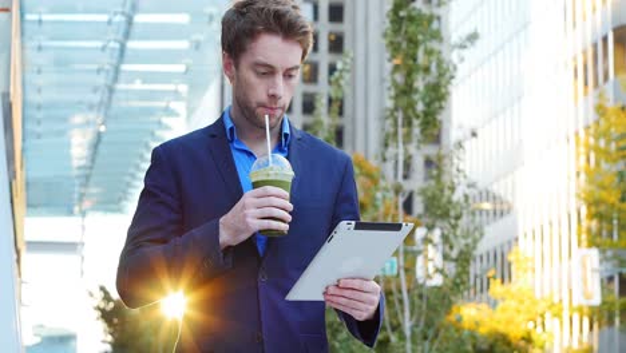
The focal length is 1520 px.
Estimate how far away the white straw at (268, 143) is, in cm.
335.4
